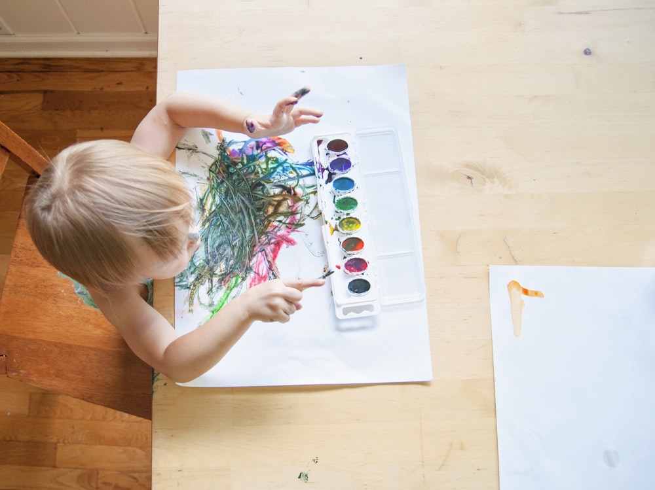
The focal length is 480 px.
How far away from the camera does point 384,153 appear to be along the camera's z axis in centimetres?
69

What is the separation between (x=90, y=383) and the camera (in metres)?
0.72

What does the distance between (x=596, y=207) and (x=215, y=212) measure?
544 mm

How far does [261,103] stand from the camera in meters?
0.70

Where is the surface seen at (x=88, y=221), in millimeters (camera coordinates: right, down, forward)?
(-249, -25, 500)

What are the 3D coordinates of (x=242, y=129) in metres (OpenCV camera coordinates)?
(-0.12, -0.16, 0.67)

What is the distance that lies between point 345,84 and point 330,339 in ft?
1.21

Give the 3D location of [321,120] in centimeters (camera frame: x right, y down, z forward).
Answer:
(-1, -18, 70)

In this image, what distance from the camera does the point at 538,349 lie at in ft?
2.12

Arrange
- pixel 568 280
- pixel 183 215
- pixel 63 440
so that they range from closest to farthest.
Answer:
1. pixel 183 215
2. pixel 568 280
3. pixel 63 440

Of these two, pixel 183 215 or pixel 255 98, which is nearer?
pixel 183 215

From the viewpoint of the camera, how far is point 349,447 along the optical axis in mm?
623

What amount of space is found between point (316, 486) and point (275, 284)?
27 cm

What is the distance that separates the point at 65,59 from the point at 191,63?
82 centimetres

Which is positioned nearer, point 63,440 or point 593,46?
point 593,46

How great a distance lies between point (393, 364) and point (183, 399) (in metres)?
0.28

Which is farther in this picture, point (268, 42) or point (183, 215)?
point (268, 42)

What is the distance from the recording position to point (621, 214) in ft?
2.25

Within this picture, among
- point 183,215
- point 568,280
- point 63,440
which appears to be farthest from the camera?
point 63,440

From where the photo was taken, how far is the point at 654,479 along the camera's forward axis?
620 millimetres

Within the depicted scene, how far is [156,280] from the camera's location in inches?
25.8

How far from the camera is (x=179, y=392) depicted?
24.8 inches

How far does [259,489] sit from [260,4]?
68 cm
